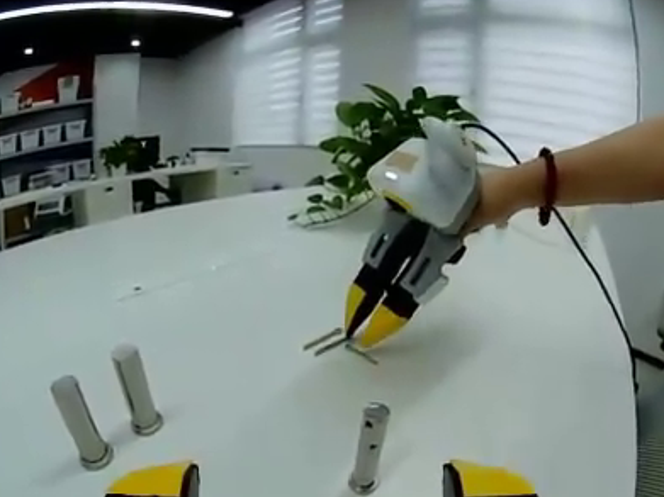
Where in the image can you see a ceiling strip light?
(2,17)

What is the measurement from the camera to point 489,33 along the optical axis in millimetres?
2043

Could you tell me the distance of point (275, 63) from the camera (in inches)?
139.04

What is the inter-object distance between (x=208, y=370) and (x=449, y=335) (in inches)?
9.86

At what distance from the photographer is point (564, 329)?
0.393 metres

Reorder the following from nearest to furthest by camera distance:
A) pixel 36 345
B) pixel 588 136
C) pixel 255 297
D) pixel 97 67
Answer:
pixel 36 345 → pixel 255 297 → pixel 588 136 → pixel 97 67

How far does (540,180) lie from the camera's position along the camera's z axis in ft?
0.928

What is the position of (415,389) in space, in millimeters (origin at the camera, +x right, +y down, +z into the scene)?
(71, 115, 276)

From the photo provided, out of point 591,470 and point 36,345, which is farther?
point 36,345

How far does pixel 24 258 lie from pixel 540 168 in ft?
3.011

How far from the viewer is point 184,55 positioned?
4.789 meters

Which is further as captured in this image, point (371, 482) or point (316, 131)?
point (316, 131)

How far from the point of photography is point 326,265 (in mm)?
562

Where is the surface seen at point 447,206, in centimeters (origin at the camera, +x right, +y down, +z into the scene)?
(8.4, -3.3, 25.4)

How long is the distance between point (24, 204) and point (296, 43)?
12.201 feet

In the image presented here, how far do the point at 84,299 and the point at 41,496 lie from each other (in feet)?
1.081

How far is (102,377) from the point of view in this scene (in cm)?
25.6

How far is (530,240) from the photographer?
0.899m
